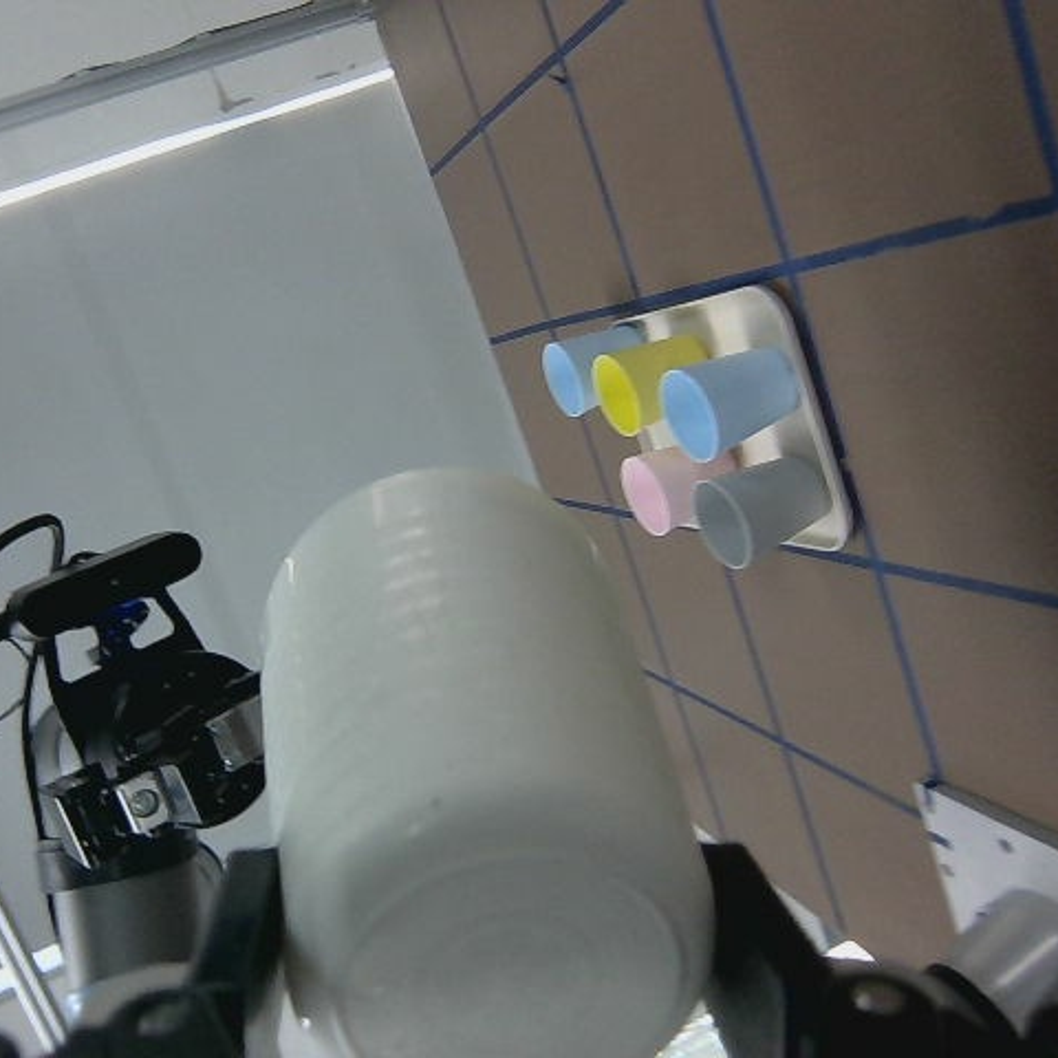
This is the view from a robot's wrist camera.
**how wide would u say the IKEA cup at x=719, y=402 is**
6.4 cm, roughly.

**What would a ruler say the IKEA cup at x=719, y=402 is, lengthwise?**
It comes to about 10.1 cm.

